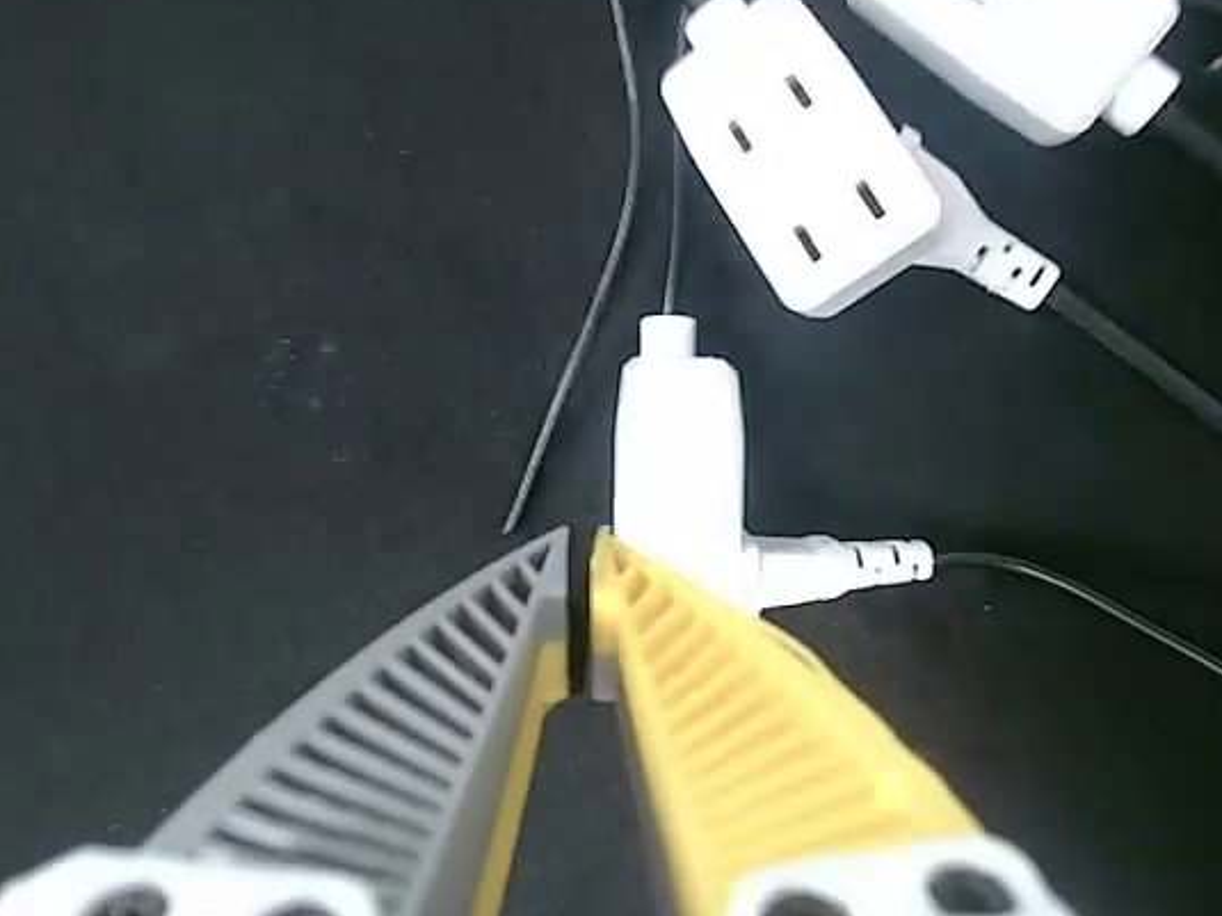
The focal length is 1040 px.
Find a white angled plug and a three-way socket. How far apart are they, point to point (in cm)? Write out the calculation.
White angled plug: pixel (679, 444), depth ≈ 17.1 cm
Three-way socket: pixel (805, 151), depth ≈ 16.8 cm
Difference across the image ≈ 5.2 cm
Depth difference = 17.1 - 16.8 = 0.3 cm
Total distance = √(difference across the image² + depth difference²) = √(5.2² + 0.3²) = 5.2 cm
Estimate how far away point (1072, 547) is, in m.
0.199
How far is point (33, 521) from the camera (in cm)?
22.6
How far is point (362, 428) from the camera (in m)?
0.214
